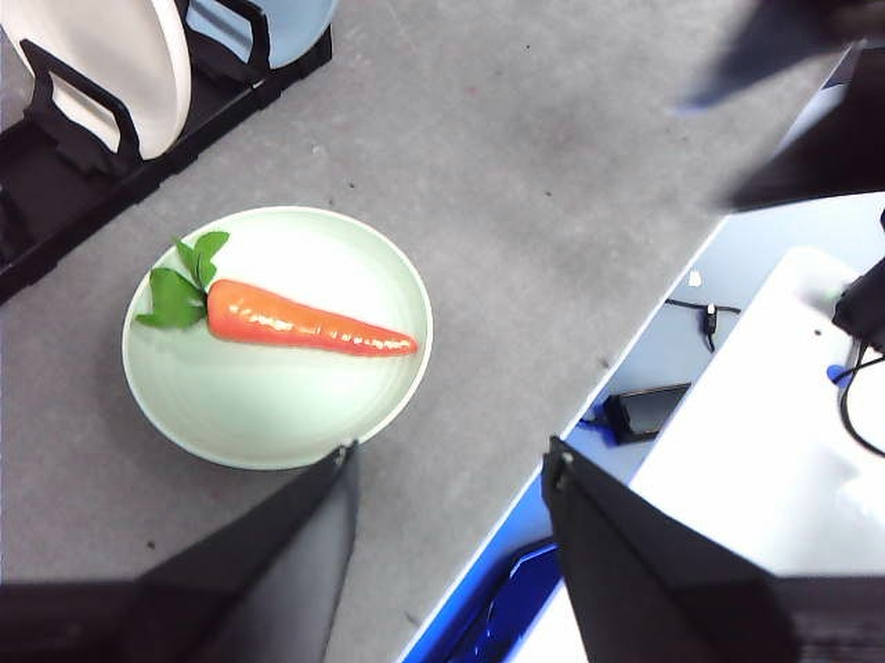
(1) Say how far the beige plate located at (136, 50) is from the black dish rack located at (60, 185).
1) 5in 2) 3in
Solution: 1
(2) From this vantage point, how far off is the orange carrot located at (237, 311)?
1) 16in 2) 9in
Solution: 1
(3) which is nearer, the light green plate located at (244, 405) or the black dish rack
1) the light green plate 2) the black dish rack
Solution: 1
